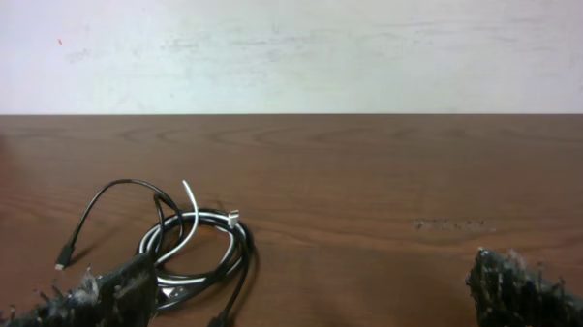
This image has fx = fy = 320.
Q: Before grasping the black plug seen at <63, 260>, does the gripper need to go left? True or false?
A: True.
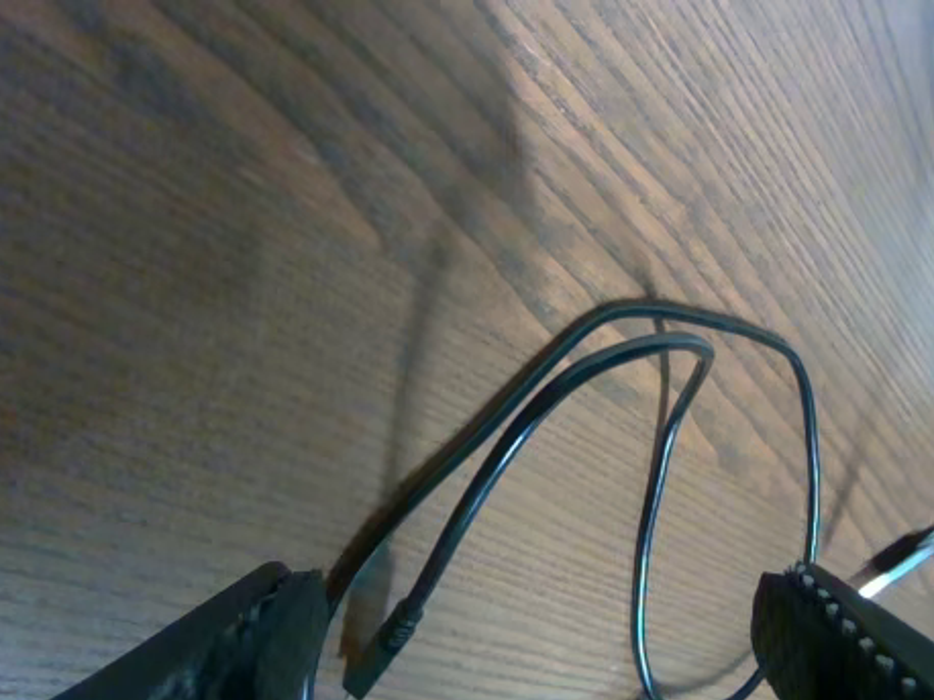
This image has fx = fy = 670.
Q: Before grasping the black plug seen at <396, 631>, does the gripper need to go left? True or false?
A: True.
